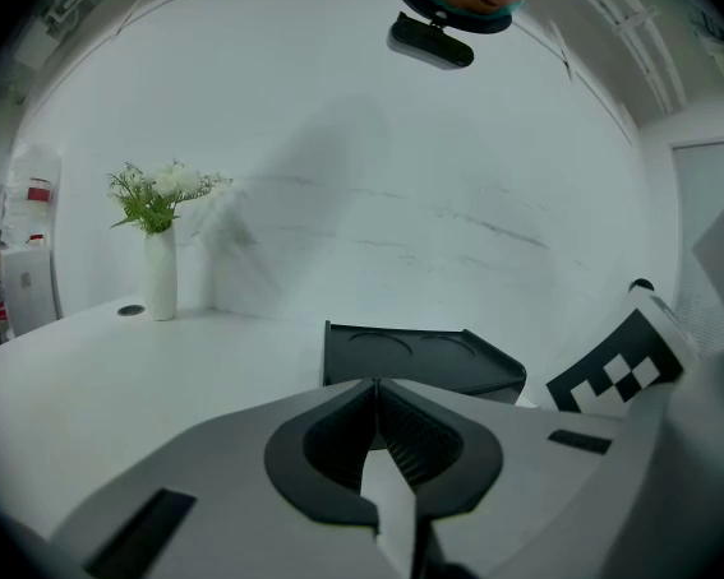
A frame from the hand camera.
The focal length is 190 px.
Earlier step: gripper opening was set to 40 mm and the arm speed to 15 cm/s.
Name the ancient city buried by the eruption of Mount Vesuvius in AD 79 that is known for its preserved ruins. Pompeii
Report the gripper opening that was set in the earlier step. The gripper opening was set to 40 mm.
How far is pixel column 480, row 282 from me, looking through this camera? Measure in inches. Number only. 16.1
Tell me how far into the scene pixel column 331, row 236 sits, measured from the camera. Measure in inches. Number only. 14.3
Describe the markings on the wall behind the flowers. The white wall has thin grey streaks running across it, like marble veining.
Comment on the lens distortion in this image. The picture has strong fisheye distortion, with straight edges bending and the corners going dark.
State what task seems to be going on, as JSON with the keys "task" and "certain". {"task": "using a gripper near a dark tray on a white table, perhaps to pick up or place something", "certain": false}
